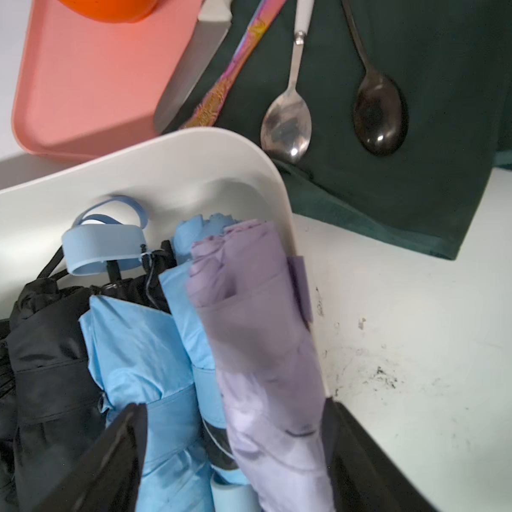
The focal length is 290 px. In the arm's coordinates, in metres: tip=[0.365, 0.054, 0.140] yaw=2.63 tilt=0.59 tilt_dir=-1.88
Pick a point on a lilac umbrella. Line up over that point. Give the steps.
Lilac umbrella: pixel (263, 355)
Spot straight below the gripper: (242, 388)
Error right in the image ≈ 0.009 m
Error up in the image ≈ 0.013 m
Image right, in the arm's axes = (cos(yaw), sin(yaw)) = (cos(2.63), sin(2.63)) = (-0.872, 0.490)
Image up, in the arm's axes = (-sin(yaw), cos(yaw)) = (-0.490, -0.872)
Move = error right × image right + error up × image up = 0.009 × (-0.872, 0.490) + 0.013 × (-0.490, -0.872) = (-0.014, -0.007) m
Target = tip + move = (0.365, 0.054) + (-0.014, -0.007) = (0.351, 0.047) m
Distance to move = √((-0.014)² + (-0.007)²) = 0.016 m
Lined up before moving (within 0.02 m)? 0.016 < 0.02, so yes
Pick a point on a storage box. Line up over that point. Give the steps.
Storage box: pixel (43, 212)
Spot straight below the gripper: (242, 388)
Error right in the image ≈ -0.154 m
Error up in the image ≈ 0.090 m
Image right, in the arm's axes = (cos(yaw), sin(yaw)) = (cos(2.63), sin(2.63)) = (-0.872, 0.490)
Image up, in the arm's axes = (-sin(yaw), cos(yaw)) = (-0.490, -0.872)
Move = error right × image right + error up × image up = -0.154 × (-0.872, 0.490) + 0.090 × (-0.490, -0.872) = (0.090, -0.154) m
Target = tip + move = (0.365, 0.054) + (0.090, -0.154) = (0.455, -0.100) m
Distance to move = √(0.090² + (-0.154)²) = 0.178 m
Lined up before moving (within 0.02 m)? 0.178 ≥ 0.02, so no
